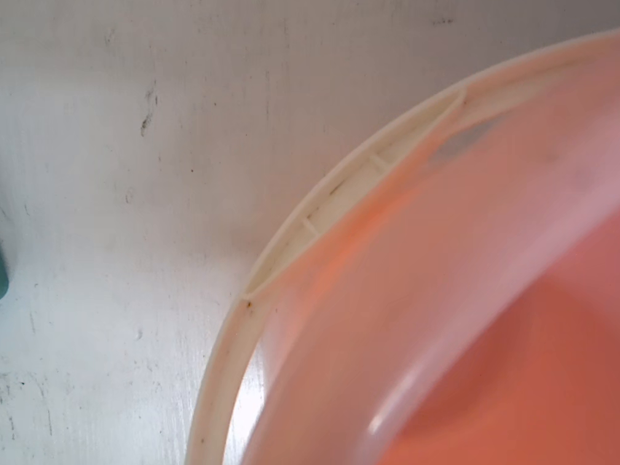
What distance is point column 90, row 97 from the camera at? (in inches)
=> 7.9in.
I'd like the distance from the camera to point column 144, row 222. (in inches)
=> 8.4in.
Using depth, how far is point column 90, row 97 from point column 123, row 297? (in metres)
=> 0.100m.
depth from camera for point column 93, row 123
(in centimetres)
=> 20.2cm.
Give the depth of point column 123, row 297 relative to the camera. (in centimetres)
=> 21.5cm.
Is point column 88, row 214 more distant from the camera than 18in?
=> Nope.
